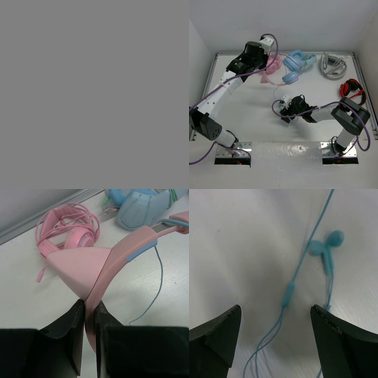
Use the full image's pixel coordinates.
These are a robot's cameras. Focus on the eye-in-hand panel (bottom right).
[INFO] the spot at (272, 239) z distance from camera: 16 cm
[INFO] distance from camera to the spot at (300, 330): 15 cm
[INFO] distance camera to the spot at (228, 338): 11 cm
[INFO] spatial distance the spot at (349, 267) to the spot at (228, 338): 13 cm
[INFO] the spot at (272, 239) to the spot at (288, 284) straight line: 5 cm
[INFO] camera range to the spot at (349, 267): 15 cm
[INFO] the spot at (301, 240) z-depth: 16 cm
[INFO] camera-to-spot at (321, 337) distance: 12 cm
